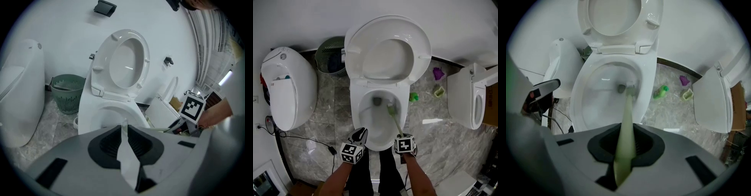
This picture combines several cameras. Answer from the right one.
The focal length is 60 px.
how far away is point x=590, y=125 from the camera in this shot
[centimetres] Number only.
22.4

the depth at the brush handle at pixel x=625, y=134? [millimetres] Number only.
77

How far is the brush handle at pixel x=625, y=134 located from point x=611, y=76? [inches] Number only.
15.4

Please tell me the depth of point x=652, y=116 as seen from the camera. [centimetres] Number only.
53.2

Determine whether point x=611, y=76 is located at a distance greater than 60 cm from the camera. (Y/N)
N

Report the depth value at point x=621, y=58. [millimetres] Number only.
256

